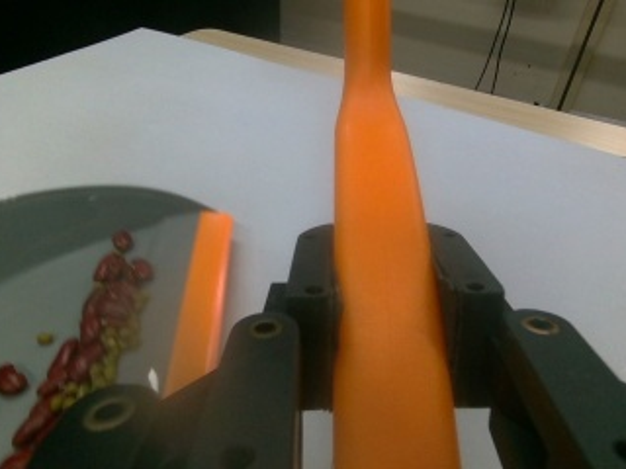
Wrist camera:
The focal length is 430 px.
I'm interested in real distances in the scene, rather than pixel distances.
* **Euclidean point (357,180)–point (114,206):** 196 mm
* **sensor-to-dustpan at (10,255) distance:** 231 mm
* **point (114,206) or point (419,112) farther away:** Point (419,112)
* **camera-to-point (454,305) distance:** 76 mm
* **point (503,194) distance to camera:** 273 mm
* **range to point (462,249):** 93 mm
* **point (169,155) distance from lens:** 314 mm
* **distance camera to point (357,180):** 120 mm
